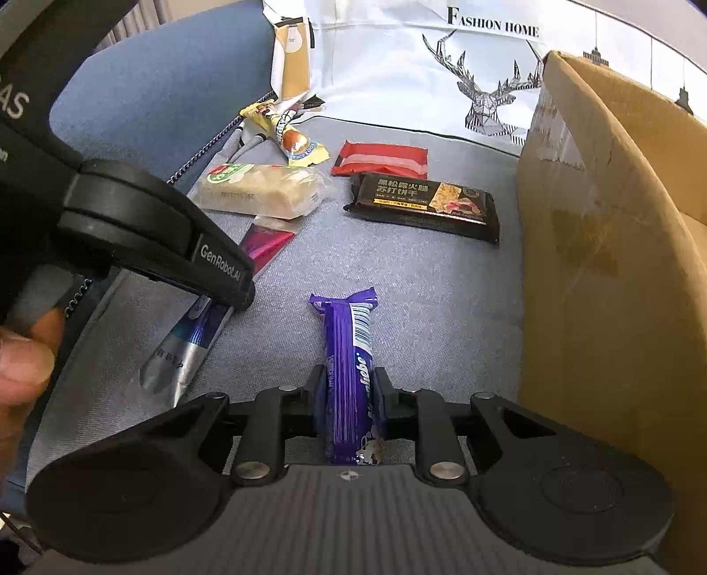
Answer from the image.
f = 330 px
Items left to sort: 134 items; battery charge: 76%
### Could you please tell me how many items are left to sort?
134 items

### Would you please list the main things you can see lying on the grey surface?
There is a purple wrapped bar, a black packet, a red packet, a yellow packet, a pale clear-wrapped packet, a long red, blue and silver packet, and a brown cardboard box.

### How far from the camera would you say the purple chocolate bar seen at (349, 354) is, in metres? Leave out the unit.
0.137

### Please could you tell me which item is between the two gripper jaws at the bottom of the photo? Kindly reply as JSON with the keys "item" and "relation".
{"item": "purple wrapped bar", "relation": "between the two gripper jaws"}

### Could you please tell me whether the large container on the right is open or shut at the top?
The container on the right is open at the top.

